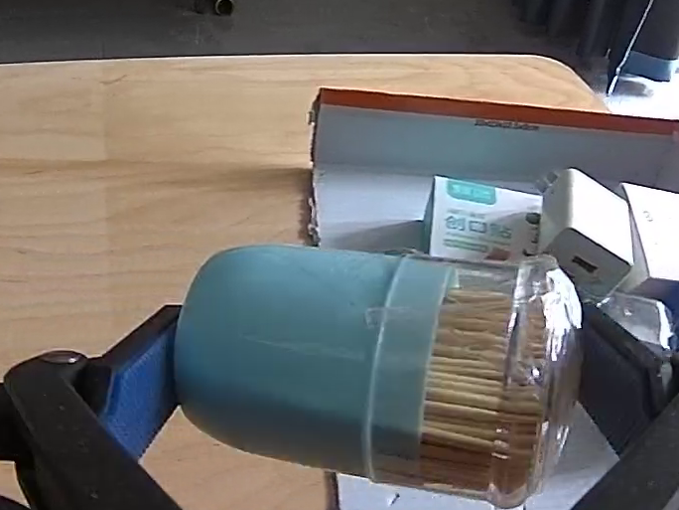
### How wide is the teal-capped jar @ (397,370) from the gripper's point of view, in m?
0.038 metres

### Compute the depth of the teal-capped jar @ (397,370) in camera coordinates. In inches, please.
4.4 inches

